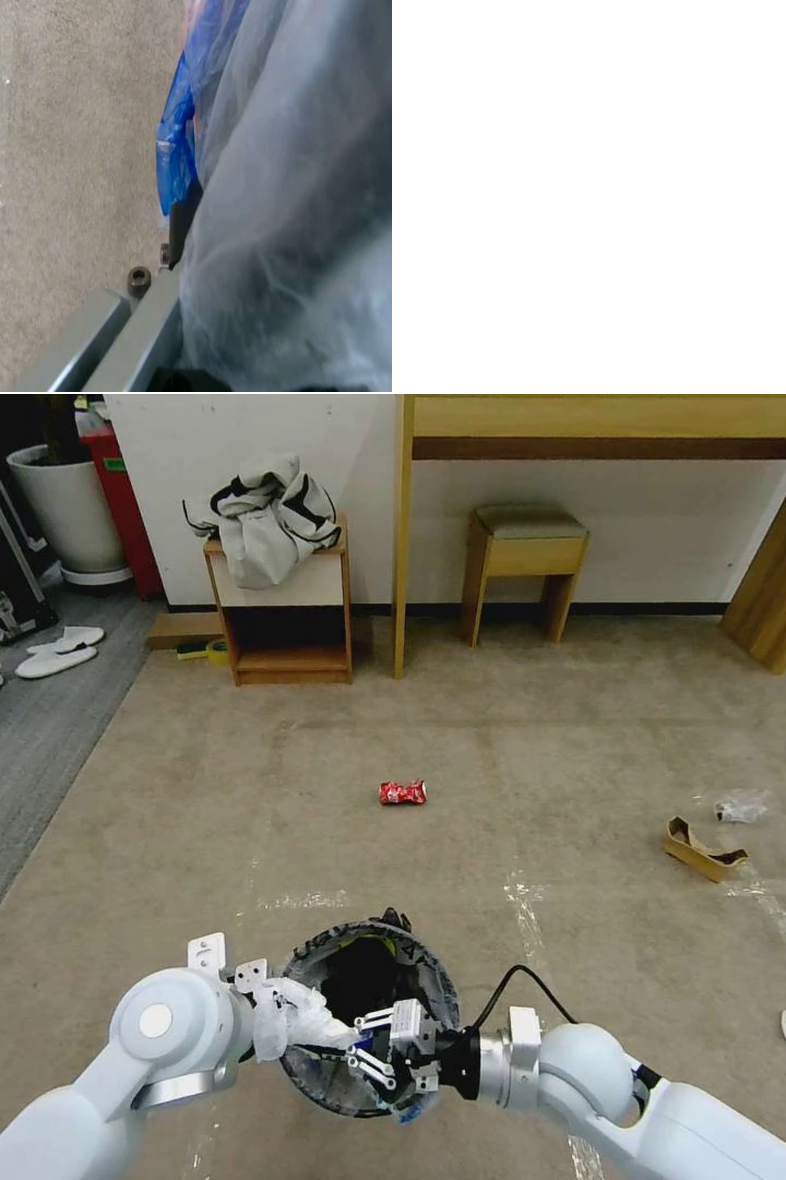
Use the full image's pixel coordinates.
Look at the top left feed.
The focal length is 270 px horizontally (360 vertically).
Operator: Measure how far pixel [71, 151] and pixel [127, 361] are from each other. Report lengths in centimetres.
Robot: Looks like 29.9 centimetres.
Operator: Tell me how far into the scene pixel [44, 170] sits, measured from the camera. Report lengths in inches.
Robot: About 12.3 inches.
